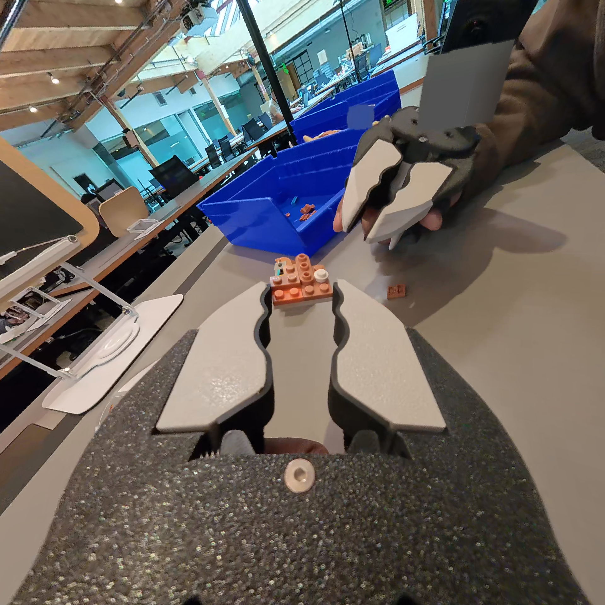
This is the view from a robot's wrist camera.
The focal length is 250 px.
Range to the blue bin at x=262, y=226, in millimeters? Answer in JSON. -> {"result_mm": 383}
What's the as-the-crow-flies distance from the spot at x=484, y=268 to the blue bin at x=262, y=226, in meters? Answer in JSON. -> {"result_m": 0.286}
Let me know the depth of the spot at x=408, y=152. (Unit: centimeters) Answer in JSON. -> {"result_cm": 22.1}
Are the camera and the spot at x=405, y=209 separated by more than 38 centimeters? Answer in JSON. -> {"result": false}
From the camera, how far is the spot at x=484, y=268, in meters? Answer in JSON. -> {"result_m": 0.226}
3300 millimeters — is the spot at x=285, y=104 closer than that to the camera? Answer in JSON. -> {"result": true}
